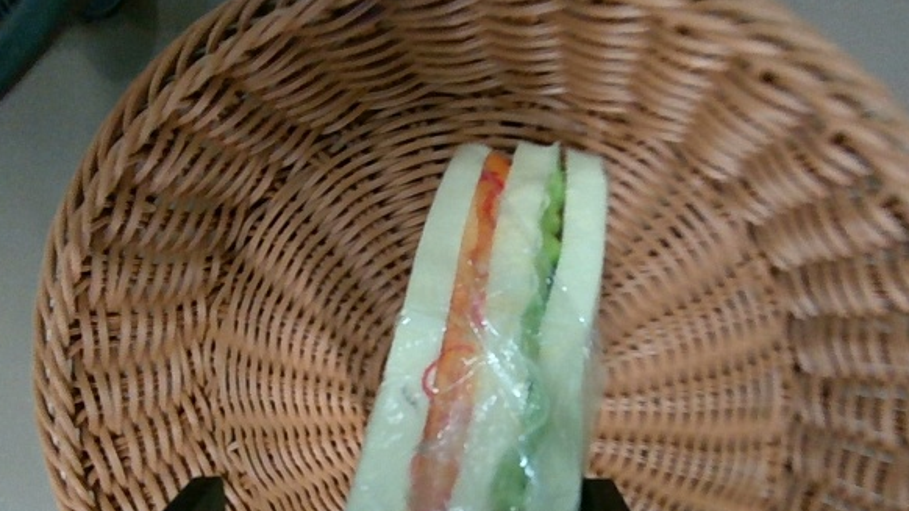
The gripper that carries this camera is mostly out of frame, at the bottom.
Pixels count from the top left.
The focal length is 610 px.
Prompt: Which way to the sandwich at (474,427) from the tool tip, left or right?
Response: Right.

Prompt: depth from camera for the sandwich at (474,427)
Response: 14.2 centimetres.

